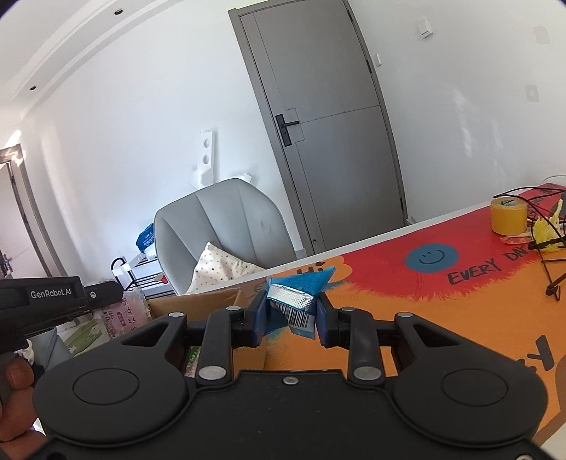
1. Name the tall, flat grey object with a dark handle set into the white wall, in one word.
Door
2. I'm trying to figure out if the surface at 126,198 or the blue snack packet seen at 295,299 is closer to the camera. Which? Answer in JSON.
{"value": "blue snack packet seen at 295,299"}
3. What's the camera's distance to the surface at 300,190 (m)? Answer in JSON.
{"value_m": 1.87}
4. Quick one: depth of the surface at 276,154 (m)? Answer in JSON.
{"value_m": 1.78}
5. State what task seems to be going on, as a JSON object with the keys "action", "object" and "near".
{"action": "holding, possibly to pack or unpack", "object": "blue and white packet", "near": "open brown cardboard box"}
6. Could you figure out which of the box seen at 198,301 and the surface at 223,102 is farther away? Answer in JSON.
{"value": "surface at 223,102"}
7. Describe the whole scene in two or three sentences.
An indoor room with white walls has a table with a bright orange-red patterned surface, and a grey chair stands behind it. A black gripper with two rounded pads reaches in from the bottom of the view, and a hand with another black device is at the left edge. A yellow roll and some black cables lie on the right side of the table.
